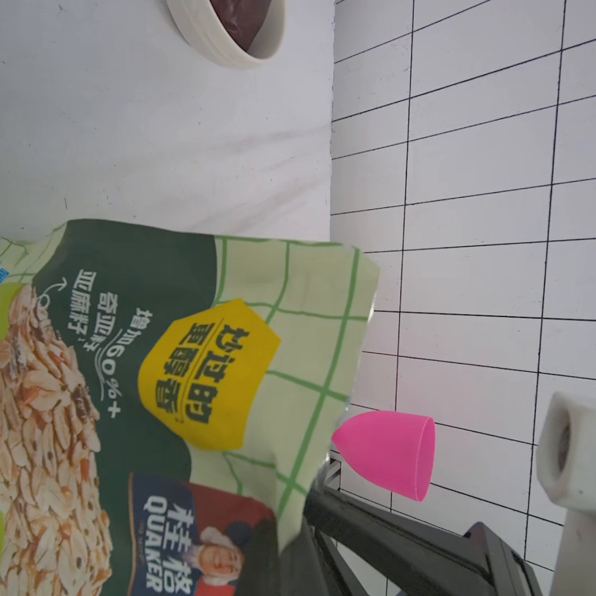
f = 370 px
What's the left-right and up-down distance between where the gripper is pointing and the white bowl at (x=202, y=30) (inches)? Count left and up as positive. [+1.7, +5.8]
Is the bag at (x=156, y=357) within 1 inch of the gripper's line of approach? no
If the hand keeps moving straight where it points, how far until the fingertips are level with the white bowl at (x=202, y=30) (inches)? 10.1
What's the approach-axis offset to the bag at (x=156, y=357) from the fingertips (inches)? 1.0
